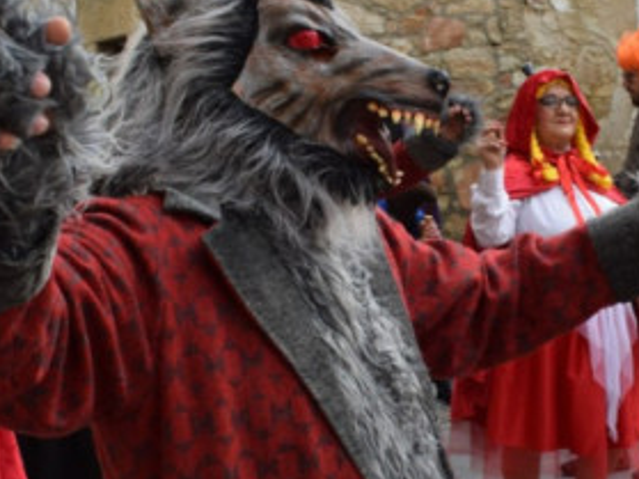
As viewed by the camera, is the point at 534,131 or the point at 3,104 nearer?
the point at 3,104

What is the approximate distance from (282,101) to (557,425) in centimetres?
366

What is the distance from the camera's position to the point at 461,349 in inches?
108

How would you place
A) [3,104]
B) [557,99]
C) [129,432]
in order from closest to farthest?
[3,104]
[129,432]
[557,99]

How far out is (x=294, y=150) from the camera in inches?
97.6

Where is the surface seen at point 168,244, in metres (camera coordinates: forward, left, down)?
(2.35, 0.22, 0.01)

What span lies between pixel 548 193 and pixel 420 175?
299 cm

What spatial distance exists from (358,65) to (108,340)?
610mm

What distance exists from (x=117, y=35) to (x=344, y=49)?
12.9 metres

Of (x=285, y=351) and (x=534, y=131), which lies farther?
(x=534, y=131)

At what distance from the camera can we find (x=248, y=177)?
2.45 meters

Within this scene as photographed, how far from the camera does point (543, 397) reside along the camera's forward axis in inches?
232

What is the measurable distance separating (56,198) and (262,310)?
0.55m

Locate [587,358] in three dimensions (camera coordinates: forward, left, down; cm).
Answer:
(591, -100, 44)

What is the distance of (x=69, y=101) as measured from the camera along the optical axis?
1.84 meters

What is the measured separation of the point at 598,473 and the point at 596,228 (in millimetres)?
3466

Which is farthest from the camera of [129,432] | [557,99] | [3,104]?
[557,99]

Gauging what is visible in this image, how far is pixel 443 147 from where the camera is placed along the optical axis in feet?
10.5

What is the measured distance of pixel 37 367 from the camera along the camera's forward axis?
2008 mm

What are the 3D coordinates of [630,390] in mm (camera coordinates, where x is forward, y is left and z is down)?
(6034, -1184, 577)

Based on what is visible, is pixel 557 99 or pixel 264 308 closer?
pixel 264 308

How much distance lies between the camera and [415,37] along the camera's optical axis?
1393 centimetres

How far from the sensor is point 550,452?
5.93m
